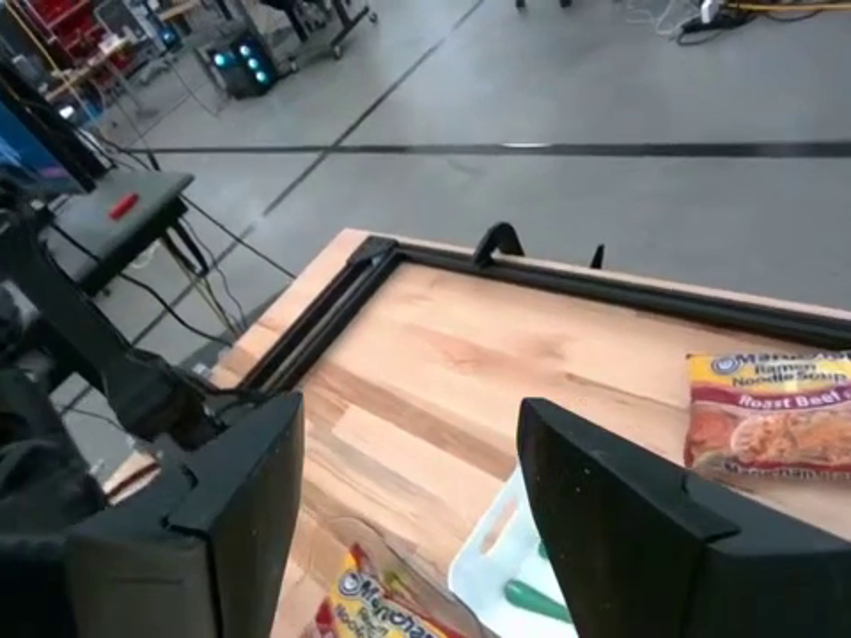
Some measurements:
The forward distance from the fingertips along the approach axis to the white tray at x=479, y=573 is 0.241 m.
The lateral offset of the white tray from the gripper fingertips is 0.078 m to the right.
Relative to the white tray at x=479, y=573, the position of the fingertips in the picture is higher.
